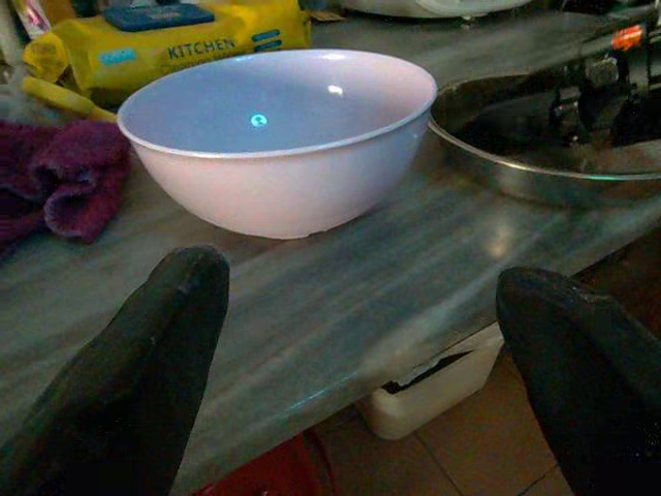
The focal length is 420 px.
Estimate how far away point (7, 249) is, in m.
0.210
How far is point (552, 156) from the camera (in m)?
0.239
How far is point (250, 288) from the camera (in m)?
0.184
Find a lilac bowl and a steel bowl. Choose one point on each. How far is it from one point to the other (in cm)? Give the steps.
Lilac bowl: at (274, 134), depth ~ 24.5 cm
Steel bowl: at (536, 182), depth ~ 21.0 cm
Offset in the image plane ~ 14.1 cm
Depth offset = 24.5 - 21.0 = 3.5 cm
Straight-line distance = sqrt(offset in the image plane**2 + depth offset**2) = sqrt(14.1**2 + 3.5**2) = 14.5 cm
